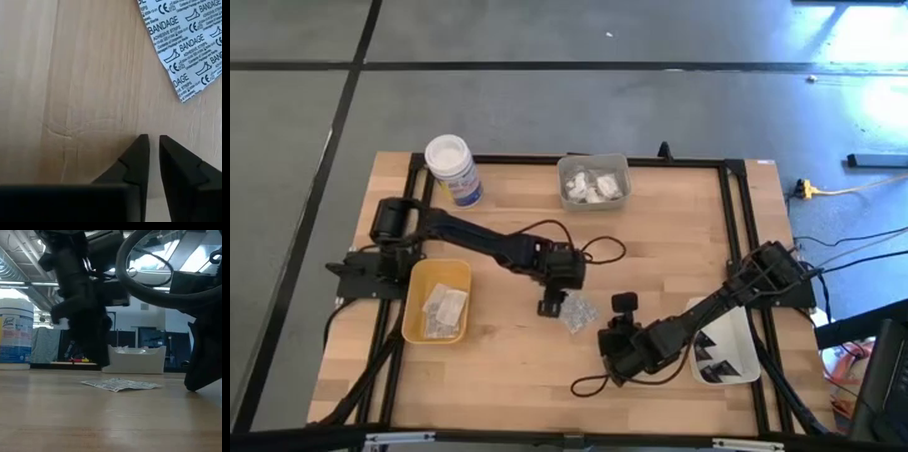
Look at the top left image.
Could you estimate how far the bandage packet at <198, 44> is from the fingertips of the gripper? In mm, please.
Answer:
72 mm
